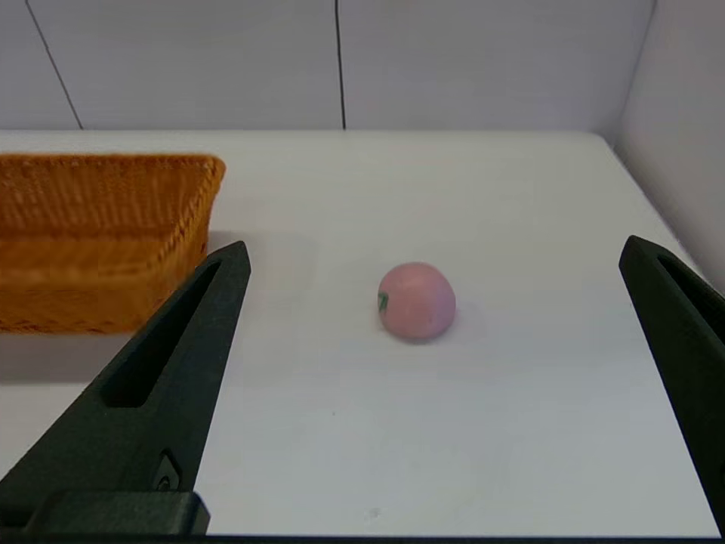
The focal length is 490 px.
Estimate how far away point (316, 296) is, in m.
0.415
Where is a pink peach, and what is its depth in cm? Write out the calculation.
Position in the image: (417, 298)
Edges: (417, 262), (417, 342)
Apparent span = 342 − 262 = 80 px
Physical span ≈ 6.2 cm
Depth = focal length × physical span ÷ apparent span = 490 × 6.2 ÷ 80 = 38.0 cm
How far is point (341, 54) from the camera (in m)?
0.645
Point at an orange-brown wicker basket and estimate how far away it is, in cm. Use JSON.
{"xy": [57, 234], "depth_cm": 48.6}
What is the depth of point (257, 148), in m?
0.652
